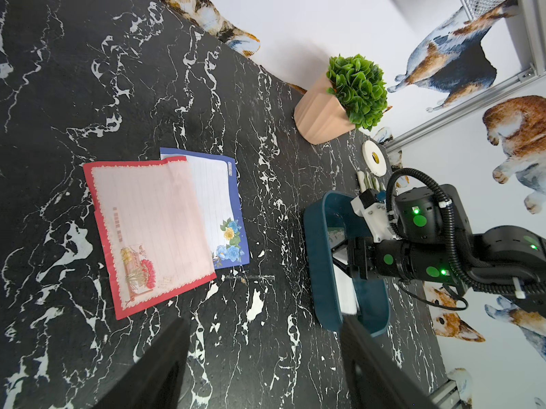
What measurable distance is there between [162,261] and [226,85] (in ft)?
1.07

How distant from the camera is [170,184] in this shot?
12.06 inches

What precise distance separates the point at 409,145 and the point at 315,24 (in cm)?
59.8

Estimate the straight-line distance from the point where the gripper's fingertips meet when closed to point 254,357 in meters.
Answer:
0.27

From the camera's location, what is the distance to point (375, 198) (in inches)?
16.41

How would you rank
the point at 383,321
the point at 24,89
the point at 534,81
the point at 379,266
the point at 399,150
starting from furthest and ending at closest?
the point at 399,150
the point at 534,81
the point at 383,321
the point at 379,266
the point at 24,89

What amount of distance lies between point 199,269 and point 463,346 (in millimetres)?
801

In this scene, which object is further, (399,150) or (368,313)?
(399,150)

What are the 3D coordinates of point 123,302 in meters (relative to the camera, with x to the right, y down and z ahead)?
(-0.156, 0.096, 0.235)

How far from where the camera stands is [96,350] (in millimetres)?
218

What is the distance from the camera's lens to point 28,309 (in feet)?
0.65

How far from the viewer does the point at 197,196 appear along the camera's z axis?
32.4 centimetres

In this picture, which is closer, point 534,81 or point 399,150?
point 534,81

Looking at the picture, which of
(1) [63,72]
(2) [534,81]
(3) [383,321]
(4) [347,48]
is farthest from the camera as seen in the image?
(2) [534,81]

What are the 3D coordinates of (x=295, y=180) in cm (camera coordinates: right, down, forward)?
(4.7, -4.9, 48.6)

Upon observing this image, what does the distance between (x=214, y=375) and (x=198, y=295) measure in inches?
3.53

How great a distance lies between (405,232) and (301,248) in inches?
7.00

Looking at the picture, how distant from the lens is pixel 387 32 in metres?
0.52

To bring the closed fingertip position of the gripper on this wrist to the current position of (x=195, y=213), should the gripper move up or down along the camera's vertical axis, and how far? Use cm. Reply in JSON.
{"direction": "up", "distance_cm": 3.7}

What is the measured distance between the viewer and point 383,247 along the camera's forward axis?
0.38 m

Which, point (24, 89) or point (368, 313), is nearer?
point (24, 89)

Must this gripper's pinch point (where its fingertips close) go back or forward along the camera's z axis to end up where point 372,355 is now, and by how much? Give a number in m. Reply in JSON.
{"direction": "back", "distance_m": 0.023}

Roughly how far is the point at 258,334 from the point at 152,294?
0.16 m

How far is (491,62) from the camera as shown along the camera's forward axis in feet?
2.02

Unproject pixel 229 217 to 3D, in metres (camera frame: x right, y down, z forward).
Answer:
(-0.068, 0.018, 0.347)

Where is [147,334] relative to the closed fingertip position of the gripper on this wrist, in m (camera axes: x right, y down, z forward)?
(-0.134, 0.084, 0.151)

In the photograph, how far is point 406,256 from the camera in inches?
13.46
